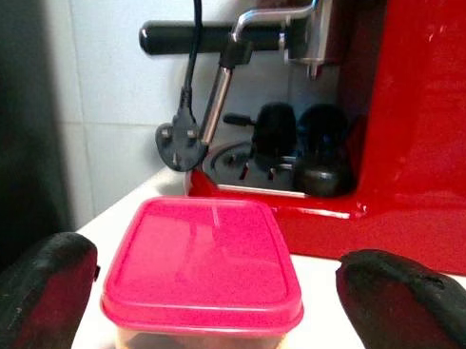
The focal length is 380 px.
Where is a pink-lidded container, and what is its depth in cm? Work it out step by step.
Location: (203, 296)
Opposite edges: (111, 320), (291, 329)
Apparent size = sqrt((291 - 111)^2 + (329 - 320)^2) = 180 px
Real size: about 5.2 cm
Distance from the camera = focal length * real size / apparent size = 380 * 5.2 / 180 = 11.0 cm
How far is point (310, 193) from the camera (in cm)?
27.1
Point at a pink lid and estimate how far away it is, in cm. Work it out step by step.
Location: (203, 265)
Opposite edges: (112, 263), (292, 268)
Apparent size = sqrt((292 - 112)^2 + (268 - 263)^2) = 180 px
Real size: about 6.1 cm
Distance from the camera = focal length * real size / apparent size = 380 * 6.1 / 180 = 12.9 cm
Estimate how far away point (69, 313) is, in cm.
8.6
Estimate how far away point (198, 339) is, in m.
0.11
